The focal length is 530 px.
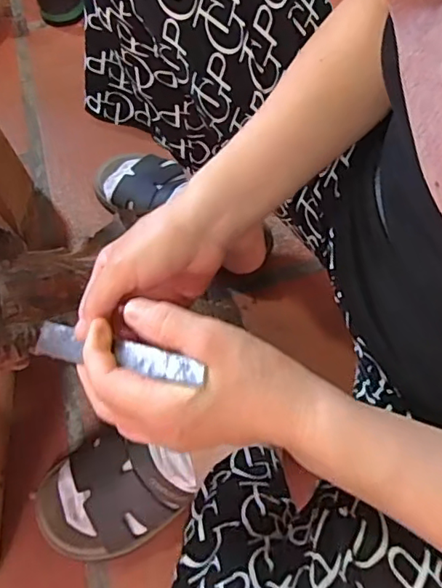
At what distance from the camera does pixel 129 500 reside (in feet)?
1.771

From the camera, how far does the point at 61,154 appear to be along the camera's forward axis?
2.282ft

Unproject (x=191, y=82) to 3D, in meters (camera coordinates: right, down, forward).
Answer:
(-0.024, -0.171, 0.399)

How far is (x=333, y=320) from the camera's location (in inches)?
25.42

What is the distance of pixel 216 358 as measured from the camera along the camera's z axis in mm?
315

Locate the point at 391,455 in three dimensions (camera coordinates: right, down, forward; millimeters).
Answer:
(80, 69, 304)

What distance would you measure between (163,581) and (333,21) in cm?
51.4

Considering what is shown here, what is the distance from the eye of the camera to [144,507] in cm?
54.4

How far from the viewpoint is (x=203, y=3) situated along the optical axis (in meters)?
0.356

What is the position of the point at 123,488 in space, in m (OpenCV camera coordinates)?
(-0.090, 0.156, 0.537)

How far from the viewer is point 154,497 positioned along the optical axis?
0.545 metres

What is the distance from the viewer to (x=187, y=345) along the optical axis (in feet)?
1.049

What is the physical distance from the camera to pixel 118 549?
0.568 metres

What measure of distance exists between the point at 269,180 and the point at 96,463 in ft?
1.126
